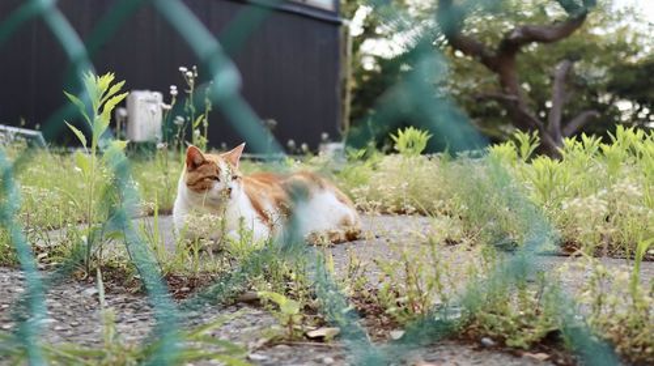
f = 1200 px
So which is further, the calico cat seen at (262, 200) or the small plant sprout seen at (98, 127)? Answer in a sentence.
I think the calico cat.
How long is the small plant sprout seen at (98, 127) from one end to the other? Tell me briefly.
around 0.38 m
